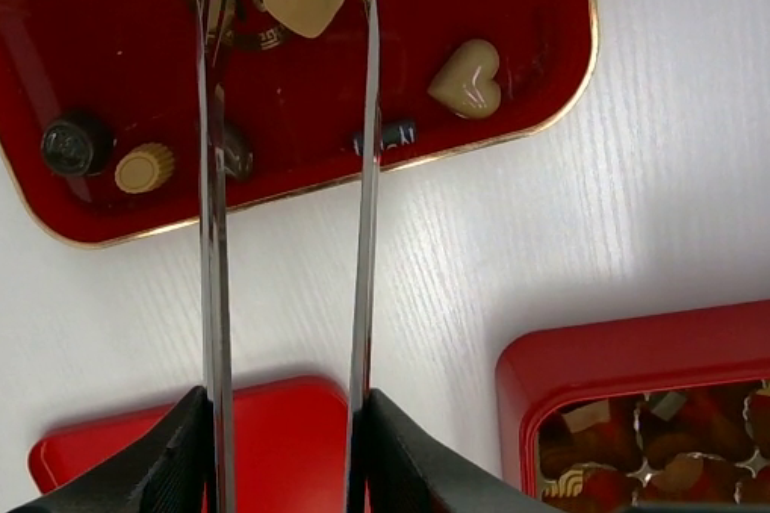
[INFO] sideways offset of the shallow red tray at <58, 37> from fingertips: left by 96 mm
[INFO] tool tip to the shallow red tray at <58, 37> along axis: 171 mm
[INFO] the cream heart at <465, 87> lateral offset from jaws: right by 69 mm
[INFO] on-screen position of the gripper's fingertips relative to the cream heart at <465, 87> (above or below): below
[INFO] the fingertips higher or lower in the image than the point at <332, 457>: higher
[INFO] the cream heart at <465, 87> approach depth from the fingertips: 136 mm
